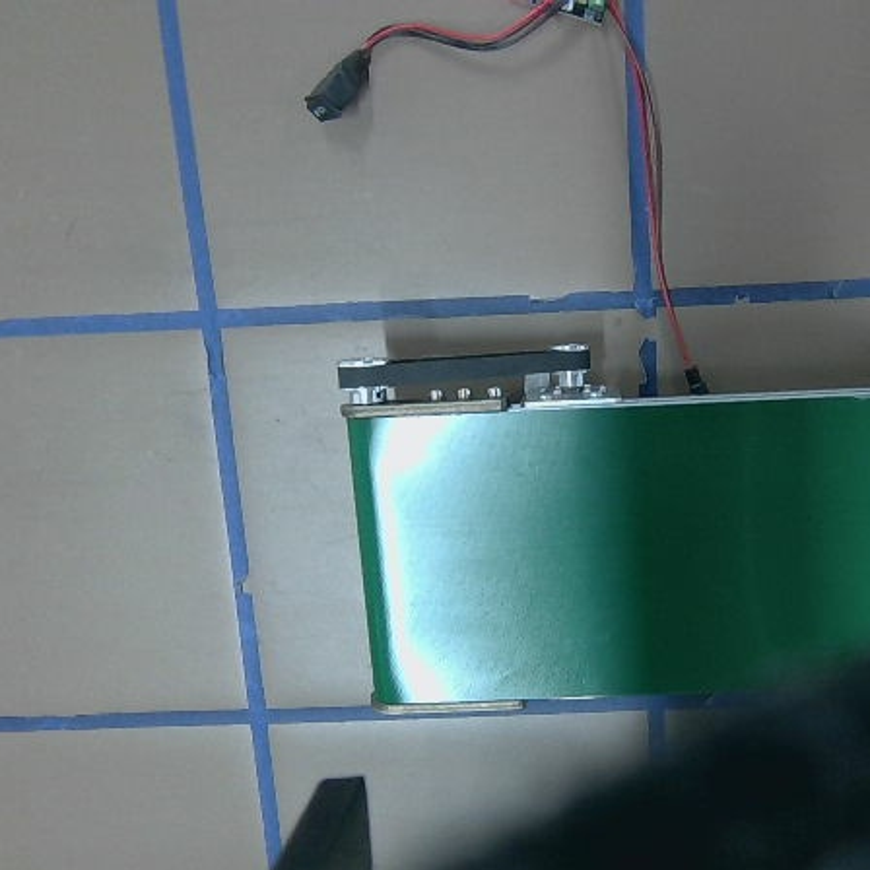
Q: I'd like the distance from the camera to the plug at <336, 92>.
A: roughly 452 millimetres
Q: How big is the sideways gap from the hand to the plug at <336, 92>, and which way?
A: left by 129 millimetres
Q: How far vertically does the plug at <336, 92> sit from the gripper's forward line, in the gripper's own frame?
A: up by 213 millimetres
